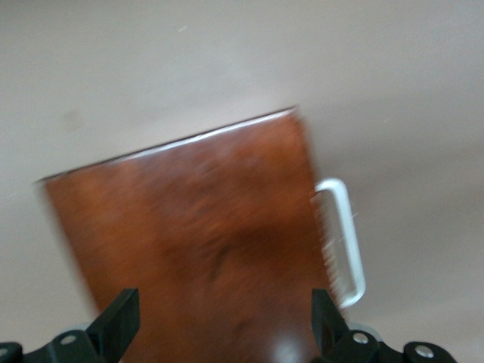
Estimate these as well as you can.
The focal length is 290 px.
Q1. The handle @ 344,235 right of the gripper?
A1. yes

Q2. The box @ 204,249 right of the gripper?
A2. no

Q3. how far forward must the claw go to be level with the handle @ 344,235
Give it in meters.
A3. 0.350 m

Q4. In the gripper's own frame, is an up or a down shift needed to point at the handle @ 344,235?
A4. down

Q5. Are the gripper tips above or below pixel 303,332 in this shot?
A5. above

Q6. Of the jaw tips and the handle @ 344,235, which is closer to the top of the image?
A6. the handle @ 344,235

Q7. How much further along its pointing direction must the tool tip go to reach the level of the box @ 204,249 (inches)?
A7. 5.1 in

